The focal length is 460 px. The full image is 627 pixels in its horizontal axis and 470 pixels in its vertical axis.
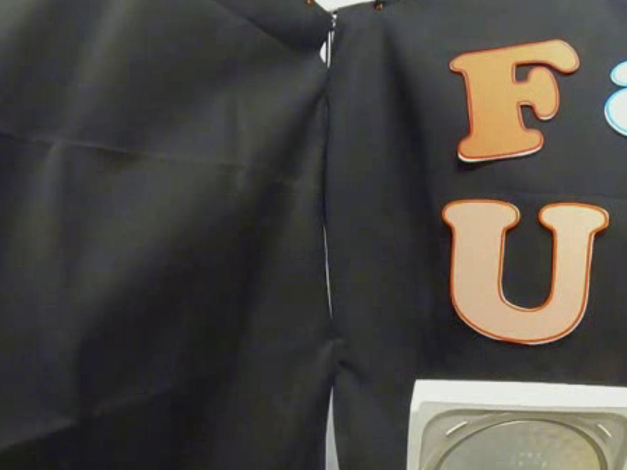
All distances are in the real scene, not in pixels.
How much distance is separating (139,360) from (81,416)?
0.442 feet

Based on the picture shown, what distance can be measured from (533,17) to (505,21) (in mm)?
68

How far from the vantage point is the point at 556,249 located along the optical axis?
2.484 ft

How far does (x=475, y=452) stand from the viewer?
0.351m

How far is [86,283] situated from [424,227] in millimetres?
716

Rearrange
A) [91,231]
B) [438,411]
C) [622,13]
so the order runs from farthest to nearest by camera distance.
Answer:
[622,13] → [91,231] → [438,411]

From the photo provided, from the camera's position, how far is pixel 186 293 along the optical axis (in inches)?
27.60

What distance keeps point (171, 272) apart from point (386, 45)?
85.6 cm

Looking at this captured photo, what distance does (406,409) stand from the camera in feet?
3.189

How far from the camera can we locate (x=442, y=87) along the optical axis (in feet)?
3.177

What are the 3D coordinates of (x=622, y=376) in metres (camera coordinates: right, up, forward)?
(0.566, -0.287, 0.642)

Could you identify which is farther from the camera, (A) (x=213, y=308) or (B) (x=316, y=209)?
(B) (x=316, y=209)

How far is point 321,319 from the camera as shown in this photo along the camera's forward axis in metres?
1.040

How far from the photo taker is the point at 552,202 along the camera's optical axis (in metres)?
0.775

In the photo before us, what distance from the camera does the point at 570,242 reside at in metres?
0.740

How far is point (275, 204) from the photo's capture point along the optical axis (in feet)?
3.082

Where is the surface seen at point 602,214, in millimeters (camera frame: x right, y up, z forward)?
(524, 65, 704)

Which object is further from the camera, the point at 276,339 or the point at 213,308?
the point at 276,339

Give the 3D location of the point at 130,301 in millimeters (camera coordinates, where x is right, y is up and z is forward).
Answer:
(-265, -91, 597)

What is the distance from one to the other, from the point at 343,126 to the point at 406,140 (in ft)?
0.552

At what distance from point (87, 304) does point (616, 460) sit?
648mm

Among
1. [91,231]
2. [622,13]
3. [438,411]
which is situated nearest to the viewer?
[438,411]

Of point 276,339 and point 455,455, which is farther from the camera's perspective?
point 276,339
